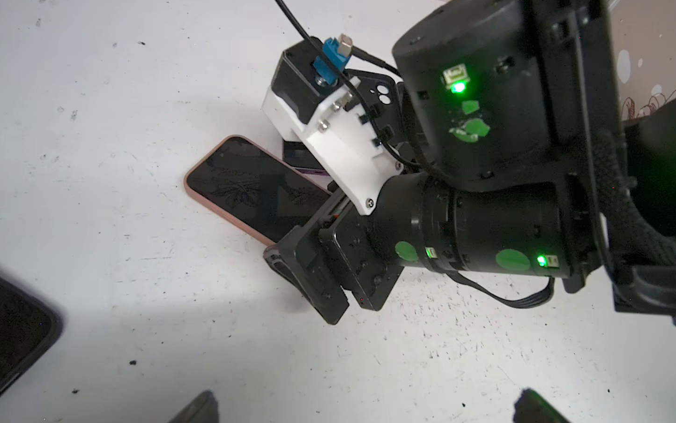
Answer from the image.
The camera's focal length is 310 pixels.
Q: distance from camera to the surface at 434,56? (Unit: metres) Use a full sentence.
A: Along the camera's viewing axis, the surface at 434,56 is 0.103 m out.
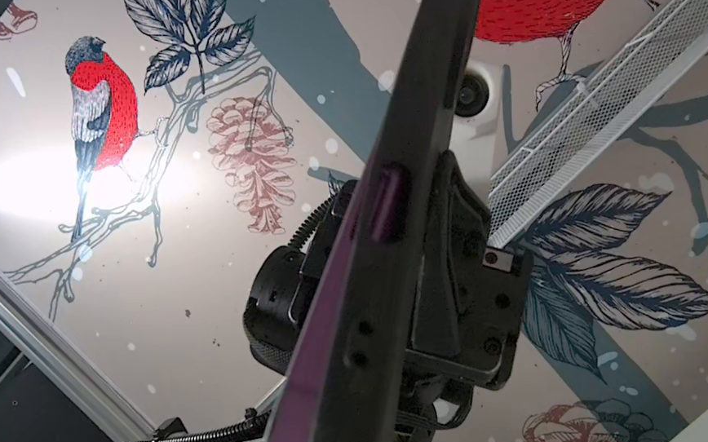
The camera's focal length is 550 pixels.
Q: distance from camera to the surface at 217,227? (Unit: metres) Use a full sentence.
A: Along the camera's viewing axis, the surface at 217,227 is 0.767 m out.
